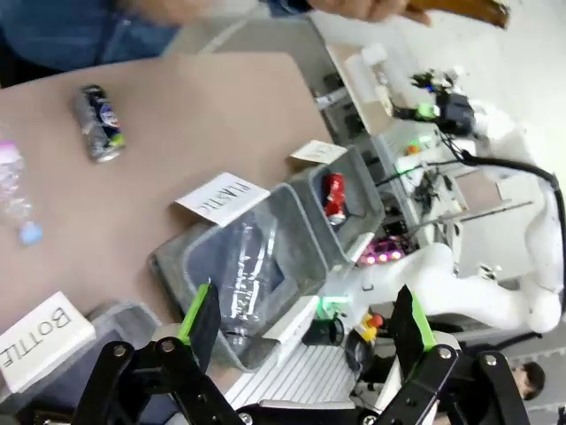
The distance from the camera to the spot at pixel (153, 169) is 504 mm.
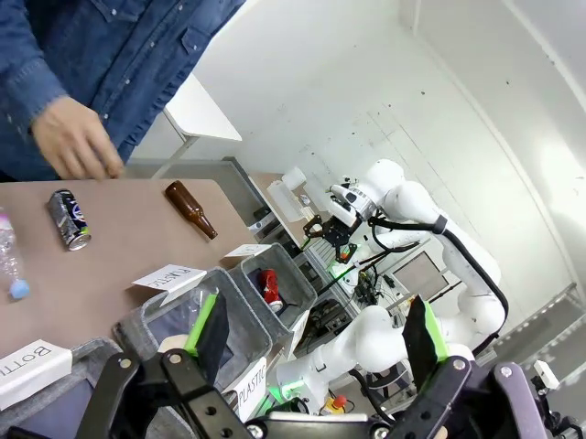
The distance from the camera to the spot at pixel (421, 26) is 2667 mm.
